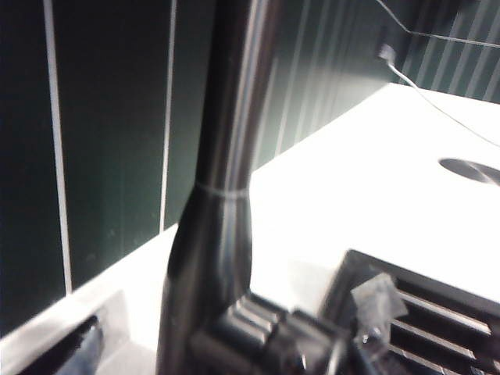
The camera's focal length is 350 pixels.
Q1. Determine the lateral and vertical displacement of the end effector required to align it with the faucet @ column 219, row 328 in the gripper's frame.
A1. left by 0.007 m; down by 0.047 m

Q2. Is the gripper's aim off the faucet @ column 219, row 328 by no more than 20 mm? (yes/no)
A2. no

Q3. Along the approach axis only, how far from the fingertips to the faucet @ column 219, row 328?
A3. 0.039 m

